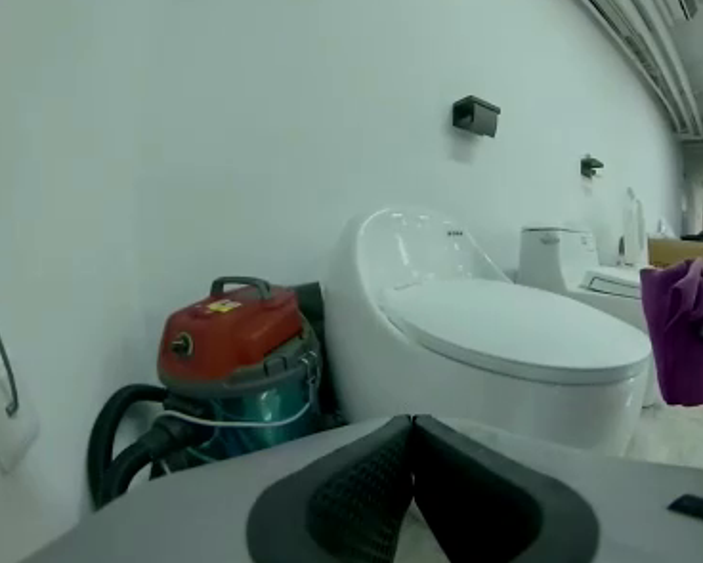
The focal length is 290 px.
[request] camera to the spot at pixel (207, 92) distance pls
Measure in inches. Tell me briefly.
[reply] Looking through the camera, the spot at pixel (207, 92) is about 28.0 inches away.
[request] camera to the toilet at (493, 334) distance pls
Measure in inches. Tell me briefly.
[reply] Looking through the camera, the toilet at (493, 334) is about 13.2 inches away.
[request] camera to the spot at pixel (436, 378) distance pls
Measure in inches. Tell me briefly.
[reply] Looking through the camera, the spot at pixel (436, 378) is about 13.8 inches away.
